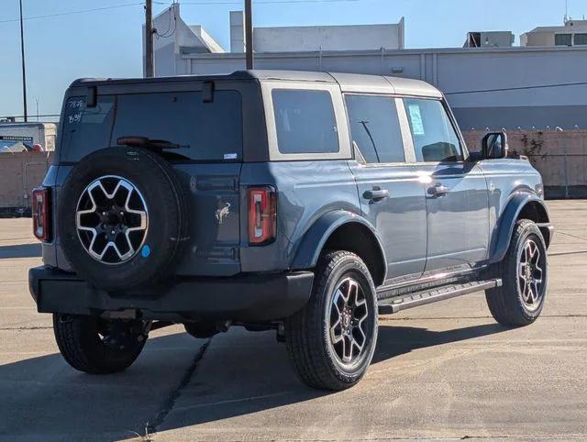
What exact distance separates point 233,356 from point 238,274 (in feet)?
6.64

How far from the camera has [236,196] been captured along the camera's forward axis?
5336mm

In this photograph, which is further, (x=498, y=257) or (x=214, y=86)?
(x=498, y=257)

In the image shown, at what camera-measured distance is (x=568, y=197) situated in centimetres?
3105

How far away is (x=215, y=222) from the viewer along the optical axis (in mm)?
5379

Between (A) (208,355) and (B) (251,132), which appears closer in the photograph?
(B) (251,132)

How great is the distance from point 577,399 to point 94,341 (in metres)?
3.45

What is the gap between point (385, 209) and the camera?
6.32 meters

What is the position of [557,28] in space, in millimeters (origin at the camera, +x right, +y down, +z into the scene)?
(14126, -10294, 46344)

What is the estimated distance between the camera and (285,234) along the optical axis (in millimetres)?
5363

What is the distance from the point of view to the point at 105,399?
5.94 meters

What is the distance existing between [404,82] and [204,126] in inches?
89.8

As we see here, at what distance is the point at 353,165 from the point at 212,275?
1.40 m

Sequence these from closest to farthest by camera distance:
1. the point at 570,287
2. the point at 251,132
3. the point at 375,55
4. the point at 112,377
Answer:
the point at 251,132
the point at 112,377
the point at 570,287
the point at 375,55

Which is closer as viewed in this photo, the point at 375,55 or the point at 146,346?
the point at 146,346

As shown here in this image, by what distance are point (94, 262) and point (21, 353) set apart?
7.84 ft

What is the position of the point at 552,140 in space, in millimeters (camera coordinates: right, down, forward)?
(9486, -2938, 31672)

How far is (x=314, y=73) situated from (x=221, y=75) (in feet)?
2.82

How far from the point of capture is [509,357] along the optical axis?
6.82m

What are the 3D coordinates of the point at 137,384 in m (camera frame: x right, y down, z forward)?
(-1.15, 1.20, 6.35)

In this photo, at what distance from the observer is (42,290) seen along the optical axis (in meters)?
5.84

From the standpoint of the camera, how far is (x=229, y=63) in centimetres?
3969

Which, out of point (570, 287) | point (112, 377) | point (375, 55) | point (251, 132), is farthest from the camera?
point (375, 55)
